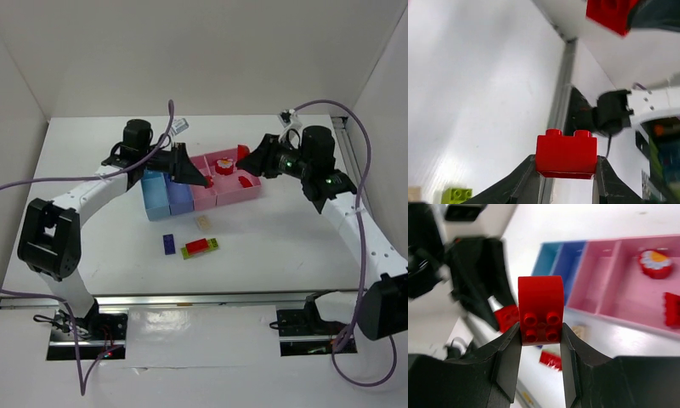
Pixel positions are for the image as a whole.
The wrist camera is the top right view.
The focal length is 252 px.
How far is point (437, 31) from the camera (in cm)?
36.0
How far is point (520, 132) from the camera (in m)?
0.46
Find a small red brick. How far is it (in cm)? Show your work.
Pixel: (565, 155)
Endpoints: (535, 153), (596, 154)
Apparent span = sqrt((596 - 535)**2 + (154 - 153)**2) = 61 px
True span ~ 3.1 cm
Depth = focal length * true span / apparent span = 252 * 3.1 / 61 = 12.8 cm
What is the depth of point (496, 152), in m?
0.40
